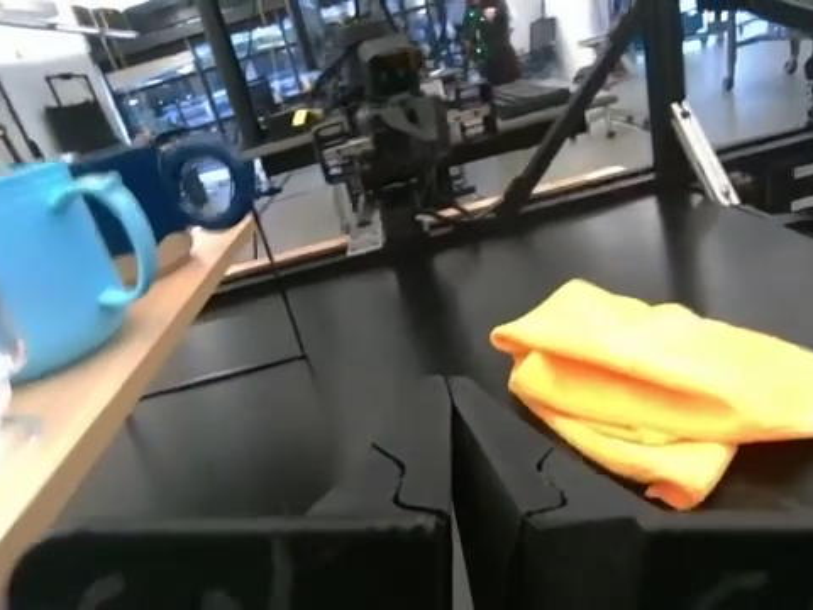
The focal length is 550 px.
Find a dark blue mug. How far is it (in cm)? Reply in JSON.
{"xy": [158, 171], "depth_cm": 37.2}
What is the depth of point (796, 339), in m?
0.36
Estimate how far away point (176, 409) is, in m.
0.51
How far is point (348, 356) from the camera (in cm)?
51.1
